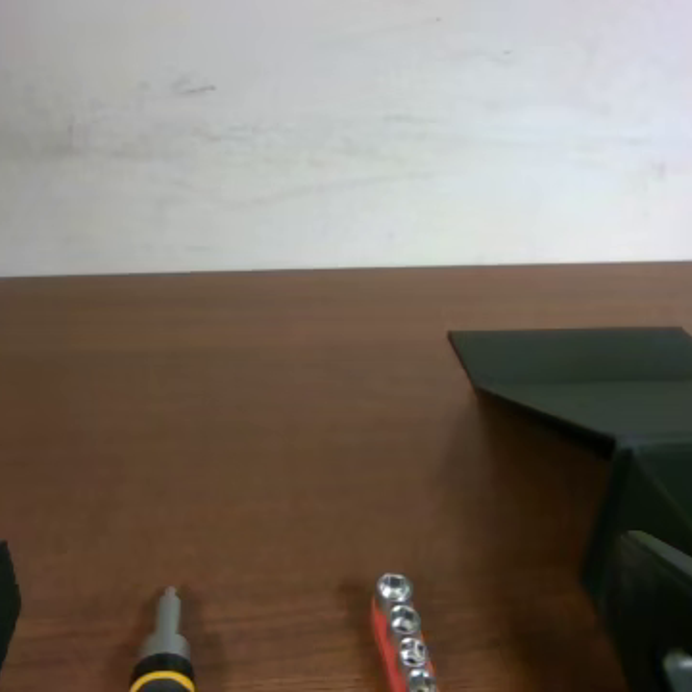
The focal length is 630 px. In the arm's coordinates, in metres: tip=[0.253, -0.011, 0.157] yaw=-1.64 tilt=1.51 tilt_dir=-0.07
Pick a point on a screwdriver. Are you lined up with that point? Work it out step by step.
Screwdriver: at (166, 644)
Spot straight below the gripper: below the image
Offset right in the image ~ -0.055 m
Offset up in the image ~ 0.091 m
Image right, in the arm's axes = (cos(yaw), sin(yaw)) = (cos(-1.64), sin(-1.64)) = (-0.069, -0.998)
Image up, in the arm's axes = (-sin(yaw), cos(yaw)) = (0.998, -0.069)
Move = offset right * image right + offset up * image up = -0.055 * (-0.069, -0.998) + 0.091 * (0.998, -0.069) = (0.095, 0.049) m
New position = tip + move = (0.253, -0.011) + (0.095, 0.049) = (0.348, 0.038) m
Distance to move = sqrt(0.095**2 + 0.049**2) = 0.107 m
Lined up (within 0.02 m)? 0.107 >= 0.02, so no
